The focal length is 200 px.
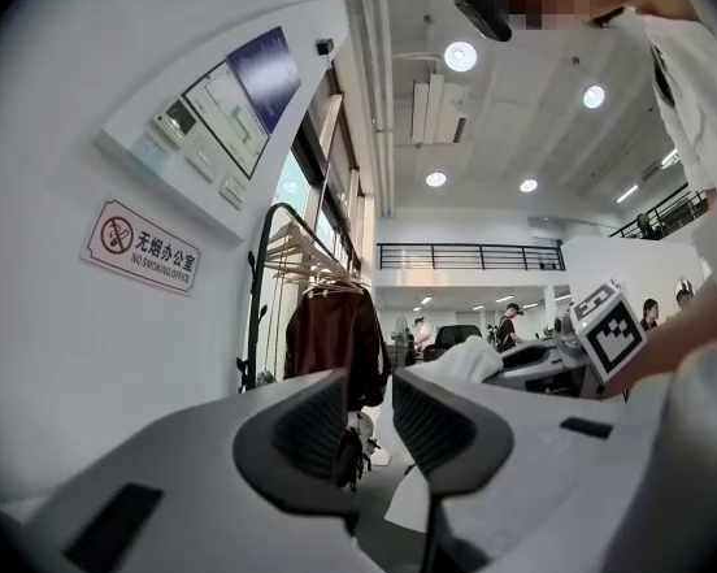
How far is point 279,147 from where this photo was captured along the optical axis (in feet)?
2.04

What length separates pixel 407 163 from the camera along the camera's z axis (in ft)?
15.02

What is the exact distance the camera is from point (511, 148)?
3.47 m

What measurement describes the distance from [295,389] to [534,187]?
7341 mm

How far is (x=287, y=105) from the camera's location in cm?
60.4

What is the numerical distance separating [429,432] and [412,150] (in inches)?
217.33

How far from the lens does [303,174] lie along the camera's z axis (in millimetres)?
1675

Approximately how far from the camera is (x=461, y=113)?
8.804ft

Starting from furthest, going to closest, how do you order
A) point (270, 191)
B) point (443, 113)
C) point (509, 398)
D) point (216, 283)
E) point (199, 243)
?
1. point (443, 113)
2. point (270, 191)
3. point (216, 283)
4. point (199, 243)
5. point (509, 398)

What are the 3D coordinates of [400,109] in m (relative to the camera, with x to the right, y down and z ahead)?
(0.855, -3.670, 3.151)

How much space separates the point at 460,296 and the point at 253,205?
5925 millimetres

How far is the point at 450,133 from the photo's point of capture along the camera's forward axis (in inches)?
133.77

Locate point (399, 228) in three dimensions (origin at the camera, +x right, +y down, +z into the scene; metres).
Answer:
(1.251, -1.795, 5.787)

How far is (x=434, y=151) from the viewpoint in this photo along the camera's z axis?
4.09 m

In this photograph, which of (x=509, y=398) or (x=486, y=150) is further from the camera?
(x=486, y=150)

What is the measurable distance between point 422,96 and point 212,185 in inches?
173.03

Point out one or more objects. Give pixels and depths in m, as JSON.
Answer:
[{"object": "brown jacket", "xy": [331, 331], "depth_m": 1.139}]

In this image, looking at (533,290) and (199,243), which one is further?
(533,290)
